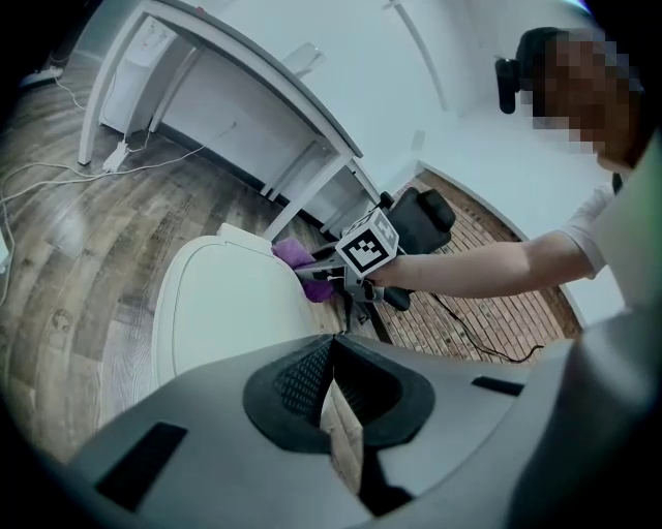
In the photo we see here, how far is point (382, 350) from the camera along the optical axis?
79 mm

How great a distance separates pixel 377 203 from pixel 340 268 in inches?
41.73

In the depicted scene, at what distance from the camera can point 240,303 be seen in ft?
0.553

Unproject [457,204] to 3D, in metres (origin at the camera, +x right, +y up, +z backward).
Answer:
(1.154, 0.503, -1.156)

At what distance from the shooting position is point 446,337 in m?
0.938

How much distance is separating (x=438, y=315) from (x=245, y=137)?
203.1 centimetres

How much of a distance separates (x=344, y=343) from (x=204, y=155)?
5.131 feet

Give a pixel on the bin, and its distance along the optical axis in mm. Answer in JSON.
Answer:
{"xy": [228, 311], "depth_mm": 150}

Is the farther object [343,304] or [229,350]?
[343,304]

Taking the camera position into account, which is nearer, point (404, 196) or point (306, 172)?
point (404, 196)

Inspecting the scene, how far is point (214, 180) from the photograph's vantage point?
89.4 cm

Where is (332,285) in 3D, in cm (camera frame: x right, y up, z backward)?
(0.3, -5.5, -32.3)

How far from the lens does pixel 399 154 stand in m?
1.371

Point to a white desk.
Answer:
(240, 58)

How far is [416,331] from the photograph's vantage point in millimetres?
1094

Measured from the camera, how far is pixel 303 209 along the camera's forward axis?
64.11 inches

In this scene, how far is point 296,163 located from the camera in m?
1.214

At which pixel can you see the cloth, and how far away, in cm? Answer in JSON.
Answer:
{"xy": [295, 258], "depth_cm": 30.6}

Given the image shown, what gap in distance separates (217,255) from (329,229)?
1697 mm

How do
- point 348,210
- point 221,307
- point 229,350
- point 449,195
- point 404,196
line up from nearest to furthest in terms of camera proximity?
point 229,350
point 221,307
point 404,196
point 449,195
point 348,210
